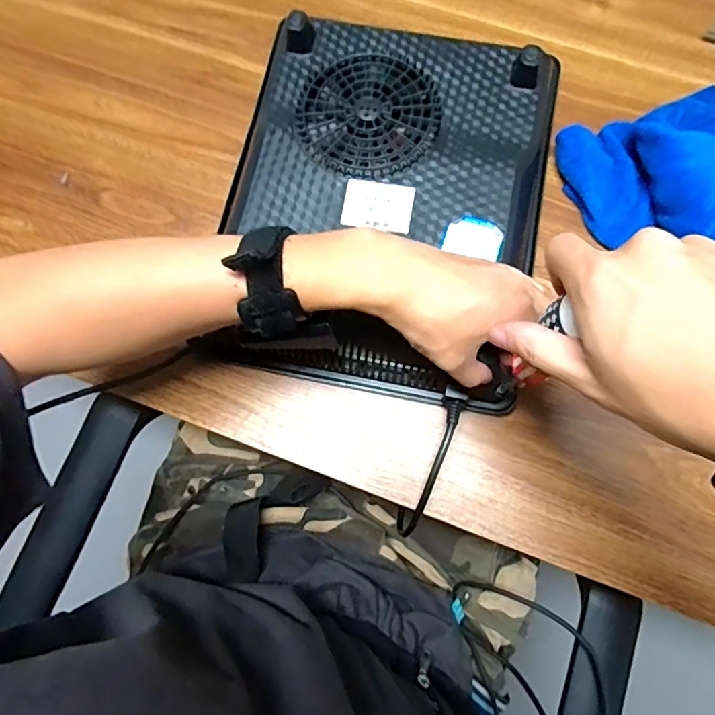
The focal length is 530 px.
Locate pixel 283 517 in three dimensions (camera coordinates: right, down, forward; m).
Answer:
(-0.075, 0.165, 0.555)

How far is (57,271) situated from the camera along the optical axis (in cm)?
29.3

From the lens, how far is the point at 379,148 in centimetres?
43.5

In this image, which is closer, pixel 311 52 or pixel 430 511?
pixel 430 511

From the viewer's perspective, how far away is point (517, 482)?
1.375 feet

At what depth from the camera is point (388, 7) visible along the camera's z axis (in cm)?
53.4

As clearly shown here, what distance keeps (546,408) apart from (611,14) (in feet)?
1.360

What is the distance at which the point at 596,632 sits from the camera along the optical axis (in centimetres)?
47.0

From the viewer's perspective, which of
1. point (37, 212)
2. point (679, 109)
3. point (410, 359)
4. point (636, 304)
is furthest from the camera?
point (37, 212)

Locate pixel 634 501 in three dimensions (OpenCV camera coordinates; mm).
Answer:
(219, 114, 409)

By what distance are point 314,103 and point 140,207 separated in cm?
19.0

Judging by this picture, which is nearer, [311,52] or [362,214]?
[362,214]

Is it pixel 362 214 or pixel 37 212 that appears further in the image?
pixel 37 212

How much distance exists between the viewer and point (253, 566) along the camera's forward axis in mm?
501

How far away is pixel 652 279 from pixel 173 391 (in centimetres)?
38.2

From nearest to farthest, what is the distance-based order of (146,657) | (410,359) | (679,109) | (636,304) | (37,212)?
1. (636,304)
2. (146,657)
3. (410,359)
4. (679,109)
5. (37,212)

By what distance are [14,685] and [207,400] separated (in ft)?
0.795

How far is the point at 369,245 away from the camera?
0.307 meters

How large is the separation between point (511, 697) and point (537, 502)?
11.62 inches

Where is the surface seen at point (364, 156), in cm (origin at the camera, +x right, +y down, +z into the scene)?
(0.6, -16.8, 43.6)

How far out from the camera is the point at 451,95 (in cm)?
45.2

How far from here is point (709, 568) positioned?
0.395 metres

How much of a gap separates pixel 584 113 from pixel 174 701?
1.809 ft
